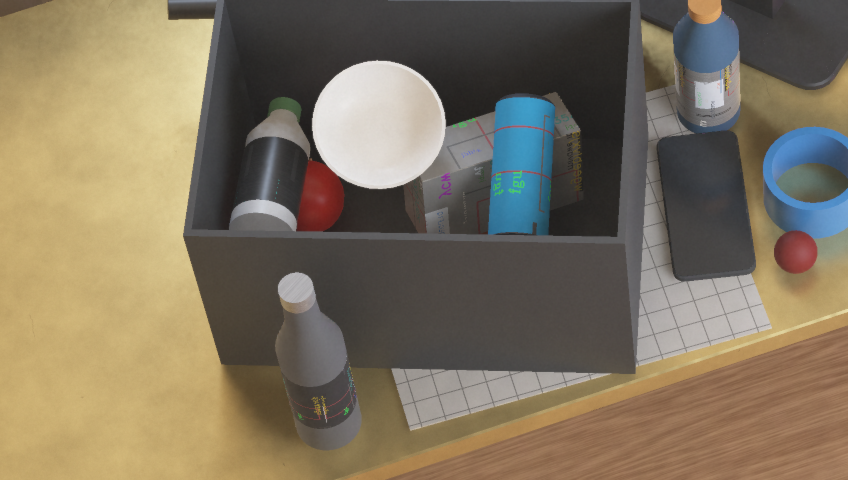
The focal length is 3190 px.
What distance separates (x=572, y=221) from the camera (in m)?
2.969

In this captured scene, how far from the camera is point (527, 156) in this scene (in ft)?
9.199

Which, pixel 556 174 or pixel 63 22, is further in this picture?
pixel 63 22

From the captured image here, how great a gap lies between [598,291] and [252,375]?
0.354m

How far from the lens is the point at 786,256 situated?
2894 millimetres

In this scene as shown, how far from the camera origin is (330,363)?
9.036ft

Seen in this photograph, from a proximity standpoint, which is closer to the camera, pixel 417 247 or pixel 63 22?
pixel 417 247

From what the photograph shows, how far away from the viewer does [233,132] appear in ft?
9.612

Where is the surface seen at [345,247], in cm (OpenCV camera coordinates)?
(-6.7, 0.6, 273.5)

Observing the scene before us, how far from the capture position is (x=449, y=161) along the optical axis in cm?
283.6

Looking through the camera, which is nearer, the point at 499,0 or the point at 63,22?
the point at 499,0

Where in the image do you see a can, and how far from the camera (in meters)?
(522, 165), 2.801 meters

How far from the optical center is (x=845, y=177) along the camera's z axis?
297.2 cm

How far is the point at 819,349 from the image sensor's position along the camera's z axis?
3.858 m

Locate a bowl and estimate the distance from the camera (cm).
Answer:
(378, 124), 285.0 cm

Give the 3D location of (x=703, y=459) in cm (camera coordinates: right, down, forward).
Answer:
(33.2, 26.1, 379.3)

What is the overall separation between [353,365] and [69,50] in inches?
18.68

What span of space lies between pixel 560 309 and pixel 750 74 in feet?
1.262

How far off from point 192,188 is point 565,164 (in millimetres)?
347
